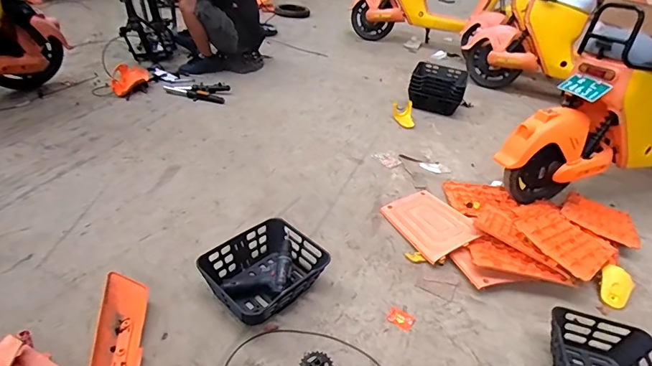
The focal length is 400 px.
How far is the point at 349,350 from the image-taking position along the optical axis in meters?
1.087

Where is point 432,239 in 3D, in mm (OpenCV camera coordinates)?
(381, 202, 1446)

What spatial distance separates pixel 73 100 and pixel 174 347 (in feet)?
5.669

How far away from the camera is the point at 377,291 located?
1270 millimetres

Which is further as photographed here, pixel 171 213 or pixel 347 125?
pixel 347 125

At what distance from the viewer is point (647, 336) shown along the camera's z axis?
3.617 ft

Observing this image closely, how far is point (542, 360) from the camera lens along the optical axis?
3.732 ft

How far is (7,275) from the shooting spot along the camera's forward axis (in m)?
1.180

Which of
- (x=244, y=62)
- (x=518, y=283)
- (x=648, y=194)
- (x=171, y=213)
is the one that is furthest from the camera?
(x=244, y=62)

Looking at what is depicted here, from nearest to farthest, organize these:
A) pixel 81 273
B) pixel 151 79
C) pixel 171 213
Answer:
pixel 81 273 < pixel 171 213 < pixel 151 79

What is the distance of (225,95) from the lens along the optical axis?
2335mm

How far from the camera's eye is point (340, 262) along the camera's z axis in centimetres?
134.9

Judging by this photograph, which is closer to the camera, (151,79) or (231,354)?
(231,354)

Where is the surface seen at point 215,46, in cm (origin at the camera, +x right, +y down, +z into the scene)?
(-69.9, -86.8, 256.6)

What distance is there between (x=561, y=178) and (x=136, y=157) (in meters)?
1.746

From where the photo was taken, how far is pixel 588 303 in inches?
51.48

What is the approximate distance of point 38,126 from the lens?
1867mm

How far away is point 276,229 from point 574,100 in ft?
4.309

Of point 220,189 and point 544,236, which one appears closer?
point 544,236

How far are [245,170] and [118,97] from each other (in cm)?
98.8

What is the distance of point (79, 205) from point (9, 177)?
34.3cm

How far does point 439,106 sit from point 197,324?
6.119ft

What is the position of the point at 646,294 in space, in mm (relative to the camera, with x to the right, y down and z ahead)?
(1104, 384, 1392)
